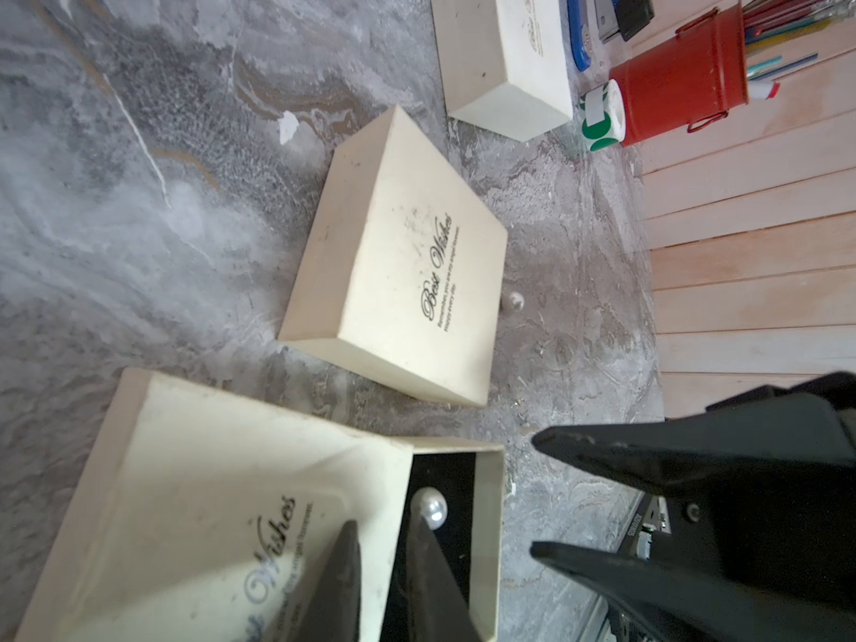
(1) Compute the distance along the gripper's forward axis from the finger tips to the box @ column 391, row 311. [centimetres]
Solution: Close to 4.0 centimetres.
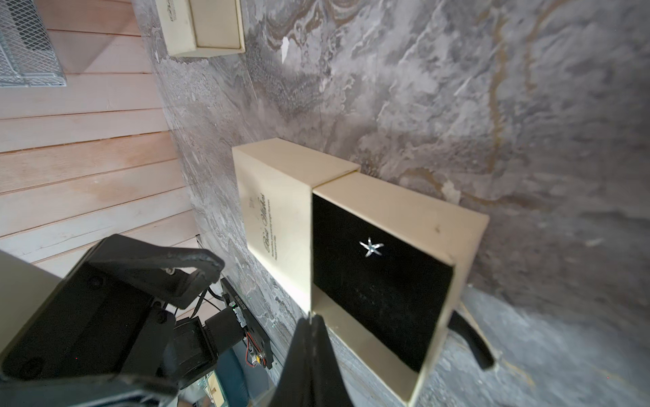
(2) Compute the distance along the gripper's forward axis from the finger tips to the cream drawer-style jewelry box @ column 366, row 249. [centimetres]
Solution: Close to 1.8 centimetres.
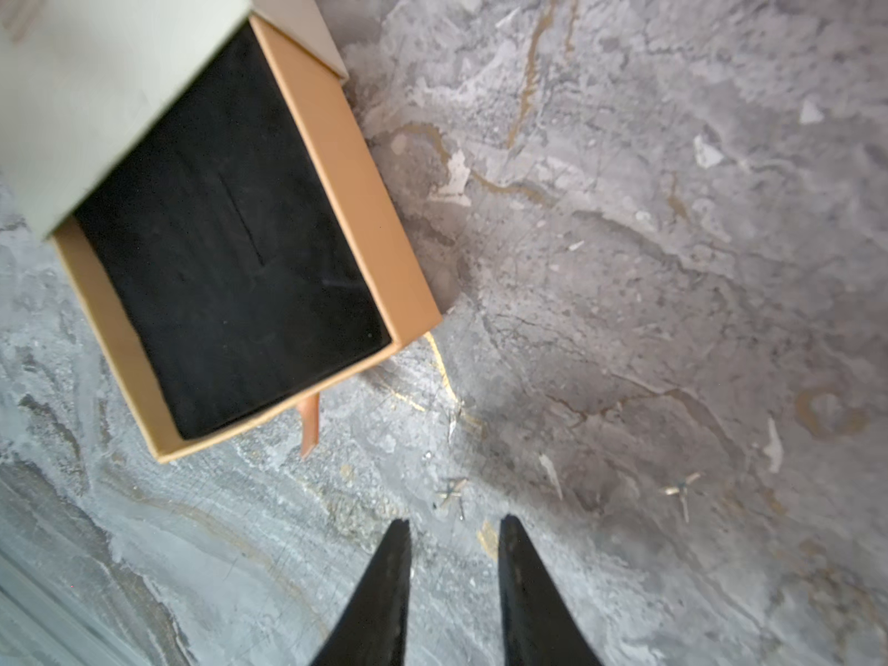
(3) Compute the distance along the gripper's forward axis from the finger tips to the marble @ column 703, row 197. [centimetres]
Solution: Close to 2.9 centimetres.
